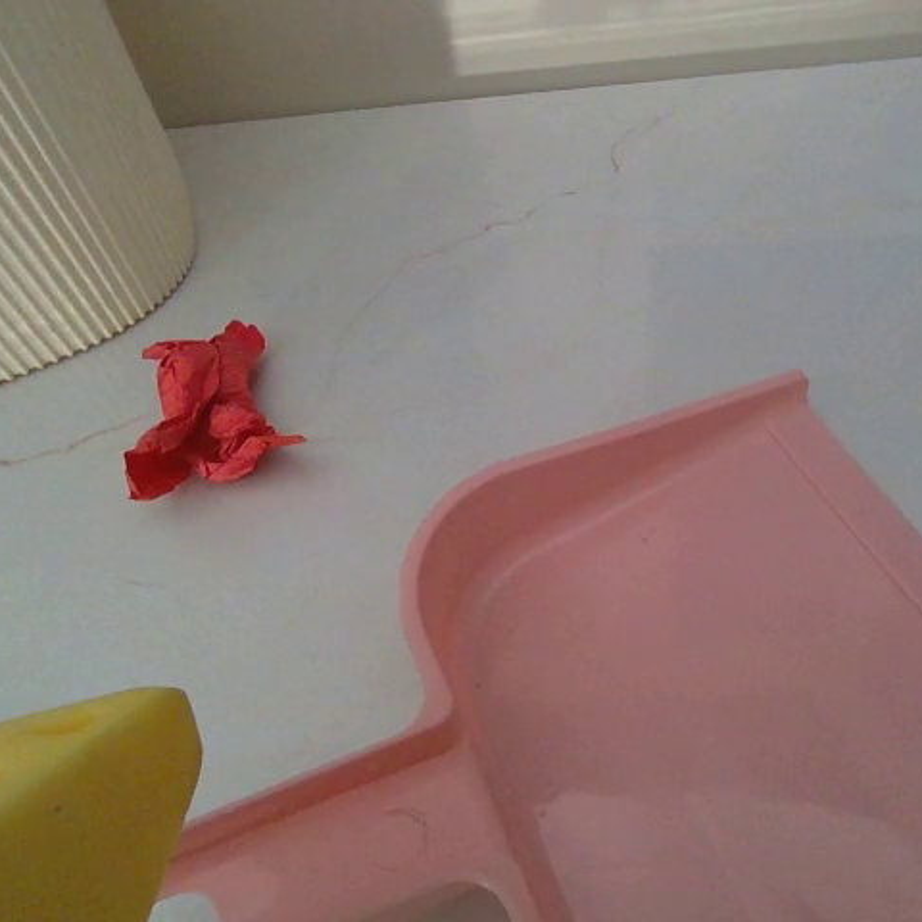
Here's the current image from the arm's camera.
camera fixed. does the tall cream ribbed bin seen at (47, 173) move left or right to get centred horizontally?
=> right
If the robot picked up the tall cream ribbed bin seen at (47, 173), which horizontal direction would it need to carry it to reach the pink dustpan seen at (719, 634)?
=> right
Tell me whether the pink dustpan seen at (719, 634) needs to go down or up in the image to reach the tall cream ribbed bin seen at (47, 173).
=> up
